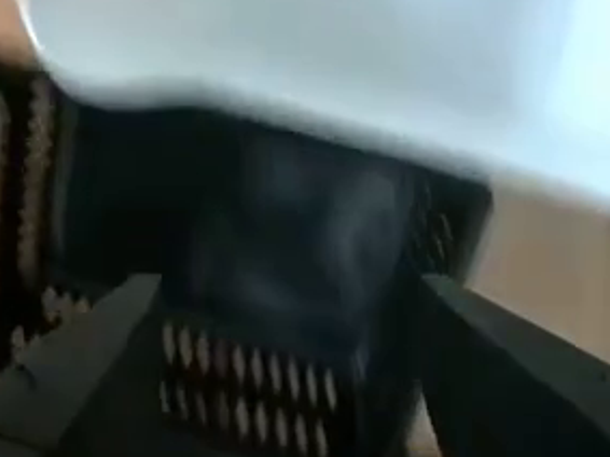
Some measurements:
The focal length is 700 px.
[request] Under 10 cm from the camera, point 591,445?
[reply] yep
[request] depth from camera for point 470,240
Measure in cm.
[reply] That's 25.4 cm.
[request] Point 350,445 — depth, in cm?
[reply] Somewhere near 28.2 cm.
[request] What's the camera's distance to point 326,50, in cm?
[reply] That's 24.0 cm.
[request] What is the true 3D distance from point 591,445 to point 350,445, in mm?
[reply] 227 mm
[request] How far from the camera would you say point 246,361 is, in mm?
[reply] It's 273 mm away.
